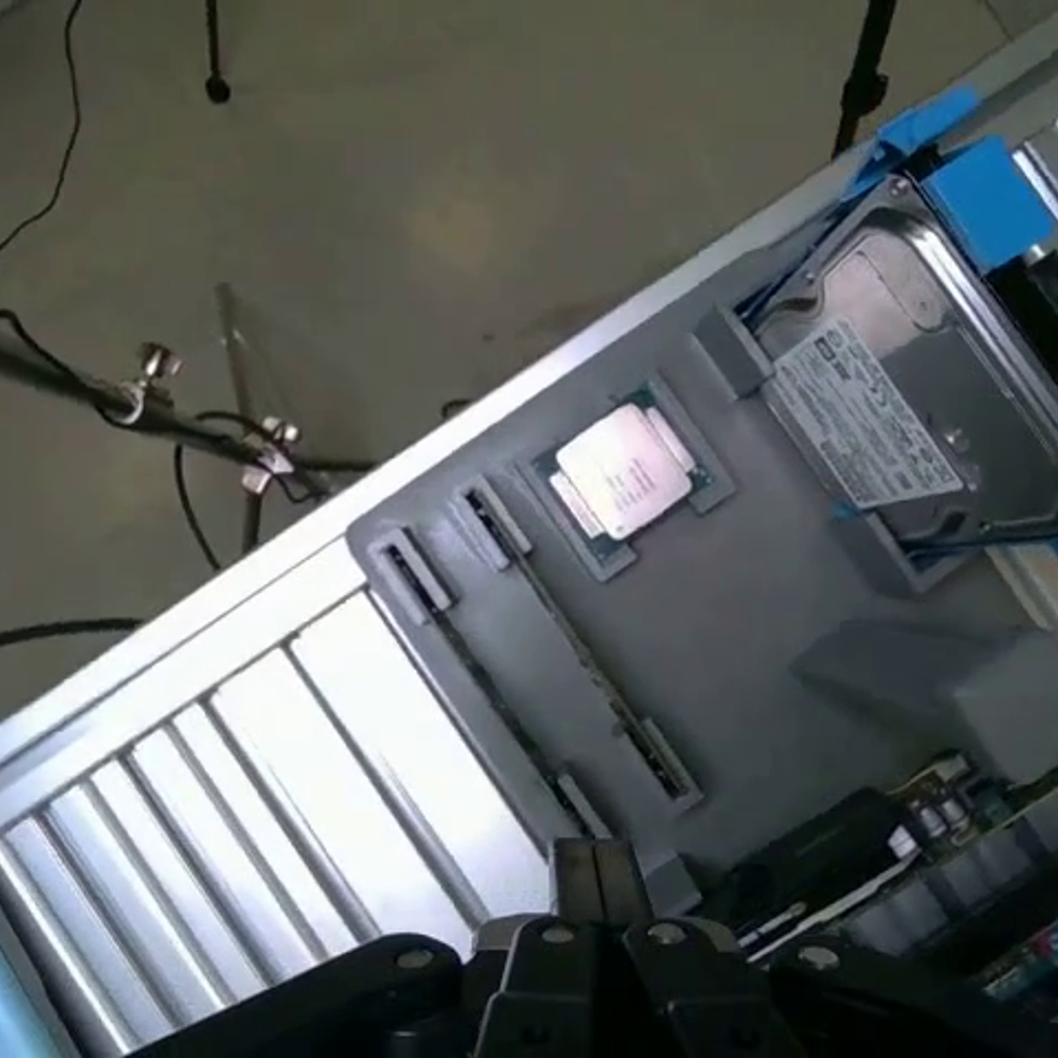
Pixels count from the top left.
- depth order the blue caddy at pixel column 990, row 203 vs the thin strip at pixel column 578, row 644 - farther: The thin strip.
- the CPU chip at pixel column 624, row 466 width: 1.9 inches.
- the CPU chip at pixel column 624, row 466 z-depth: 12.9 inches.
